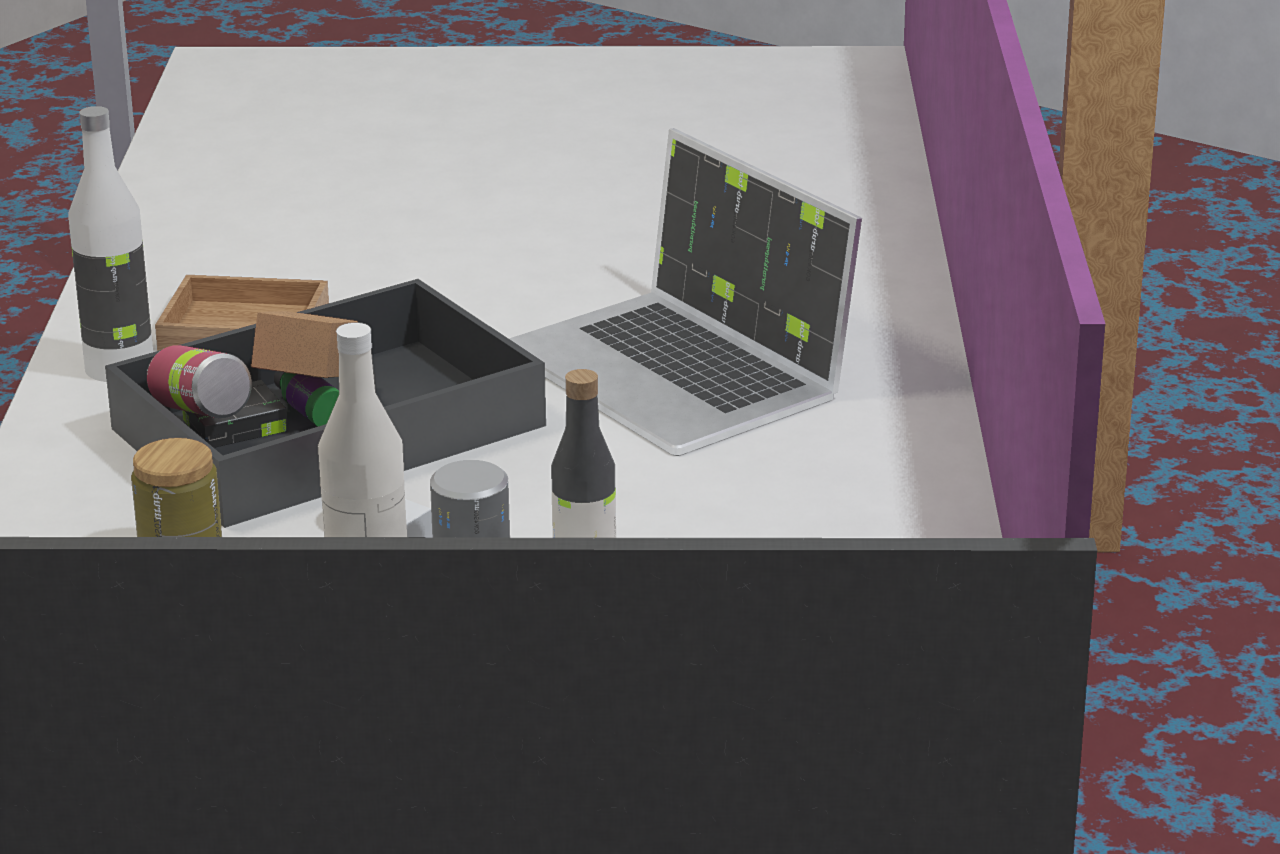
**What depth would a depth sensor at the camera report for the box at (245,422)?
1. 1.9 m
2. 3.0 m**
2

**the jar at (175,490) vs the spot at (667,271), which is further away
1. the spot at (667,271)
2. the jar at (175,490)**
1

**What's the z-distance of the bottle at (308,395) from the camera?
1. 3.0 m
2. 6.3 m
3. 4.3 m**
1

**Give the depth of the spot at (1258,846) relative to the camera.
1. 1.7 m
2. 3.6 m
3. 7.8 m**
2

**Estimate the distance from the camera to the spot at (152,354).
1. 8.4 m
2. 4.2 m
3. 5.9 m
4. 3.0 m**
4

**Which sits further from the lens, the spot at (608,461) or the spot at (658,307)?
1. the spot at (658,307)
2. the spot at (608,461)**
1

**How far would I have to move to get from the spot at (1258,846) to the bottle at (308,395) in a straight line?
1. 1.4 m
2. 4.8 m
3. 2.6 m
4. 0.8 m**
1

**Depth of the spot at (960,117) from the viewer?
1. 6.9 m
2. 3.2 m**
2

